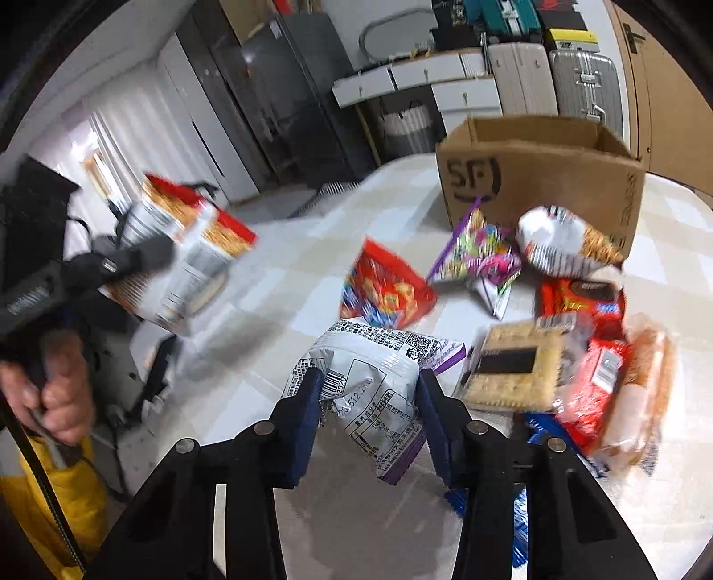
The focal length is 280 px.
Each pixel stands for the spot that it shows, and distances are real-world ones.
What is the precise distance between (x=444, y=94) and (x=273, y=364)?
150.8cm

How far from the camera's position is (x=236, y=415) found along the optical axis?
20.5 centimetres

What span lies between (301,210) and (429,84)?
123.2cm

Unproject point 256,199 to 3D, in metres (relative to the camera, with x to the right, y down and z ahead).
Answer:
(-1.264, -1.228, 2.700)

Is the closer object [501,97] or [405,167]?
[405,167]

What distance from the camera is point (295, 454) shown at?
0.223 feet

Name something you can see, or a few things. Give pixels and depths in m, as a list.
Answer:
- crumpled white packet (379, 379): 0.115 m

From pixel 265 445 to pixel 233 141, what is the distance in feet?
9.66

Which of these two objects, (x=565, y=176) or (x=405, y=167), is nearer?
(x=565, y=176)

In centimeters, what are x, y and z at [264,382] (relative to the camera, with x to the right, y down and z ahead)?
(-9.3, 6.4, 22.3)

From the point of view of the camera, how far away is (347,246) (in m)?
0.33

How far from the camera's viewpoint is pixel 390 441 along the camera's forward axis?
0.11 meters

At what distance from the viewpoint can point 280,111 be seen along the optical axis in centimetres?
160.3

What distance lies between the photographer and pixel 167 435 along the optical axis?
212 millimetres

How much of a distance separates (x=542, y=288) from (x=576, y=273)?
31mm

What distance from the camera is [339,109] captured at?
1.46 meters

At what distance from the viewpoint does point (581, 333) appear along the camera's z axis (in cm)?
11.9

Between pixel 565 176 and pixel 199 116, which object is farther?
pixel 199 116
